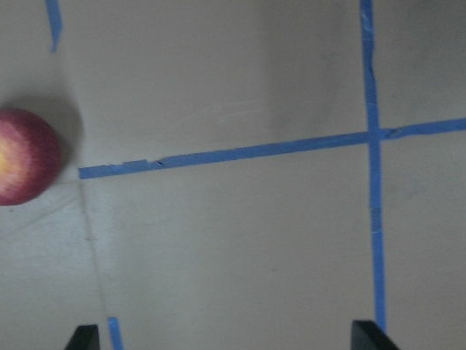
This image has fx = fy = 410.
The sideways and vertical offset from the gripper's axis to the maroon apple seen at (1, 155) is 14.5 cm left and 6.2 cm up.
Counting only the direction the gripper points, the maroon apple seen at (1, 155) is ahead of the jaw tips by 13.5 cm.
